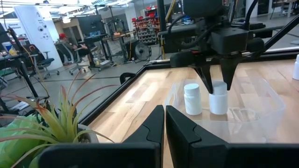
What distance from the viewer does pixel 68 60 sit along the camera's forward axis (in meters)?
3.942

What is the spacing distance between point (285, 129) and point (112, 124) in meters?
0.352

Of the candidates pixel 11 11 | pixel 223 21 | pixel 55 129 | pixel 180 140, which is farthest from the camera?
pixel 11 11

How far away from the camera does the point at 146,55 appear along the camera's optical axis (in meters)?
3.675

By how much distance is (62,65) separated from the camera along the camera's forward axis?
3908 mm

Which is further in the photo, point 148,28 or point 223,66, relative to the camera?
point 148,28

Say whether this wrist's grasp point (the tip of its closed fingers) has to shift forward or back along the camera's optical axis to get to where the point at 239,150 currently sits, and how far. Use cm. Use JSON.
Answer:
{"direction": "back", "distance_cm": 7.4}

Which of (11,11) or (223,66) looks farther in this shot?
(11,11)

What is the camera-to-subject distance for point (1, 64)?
7.208ft

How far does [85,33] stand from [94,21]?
36.8cm

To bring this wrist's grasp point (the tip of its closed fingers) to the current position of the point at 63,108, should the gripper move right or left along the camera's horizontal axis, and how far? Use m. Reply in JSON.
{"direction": "left", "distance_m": 0.100}

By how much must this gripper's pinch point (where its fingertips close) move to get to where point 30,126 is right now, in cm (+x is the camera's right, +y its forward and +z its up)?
(-14.1, 5.2, -2.6)

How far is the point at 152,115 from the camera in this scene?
88 mm

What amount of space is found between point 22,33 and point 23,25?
0.192 metres

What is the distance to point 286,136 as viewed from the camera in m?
0.249

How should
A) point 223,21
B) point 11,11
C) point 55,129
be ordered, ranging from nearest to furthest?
point 55,129 < point 223,21 < point 11,11

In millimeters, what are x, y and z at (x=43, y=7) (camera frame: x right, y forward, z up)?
(-2701, 3772, 1978)

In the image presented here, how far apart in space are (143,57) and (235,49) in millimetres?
3529

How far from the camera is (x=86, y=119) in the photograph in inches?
16.95

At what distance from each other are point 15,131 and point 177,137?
0.172m

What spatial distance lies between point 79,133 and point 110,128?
21.8 cm

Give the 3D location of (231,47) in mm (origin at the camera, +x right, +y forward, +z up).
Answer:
(128, 240, 60)

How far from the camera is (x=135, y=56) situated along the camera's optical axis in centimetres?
374.4

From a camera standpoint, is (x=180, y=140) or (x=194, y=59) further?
(x=194, y=59)

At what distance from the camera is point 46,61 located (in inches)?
137.14

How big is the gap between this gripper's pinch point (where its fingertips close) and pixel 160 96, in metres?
0.349

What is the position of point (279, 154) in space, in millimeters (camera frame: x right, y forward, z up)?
(30, 35, -16)
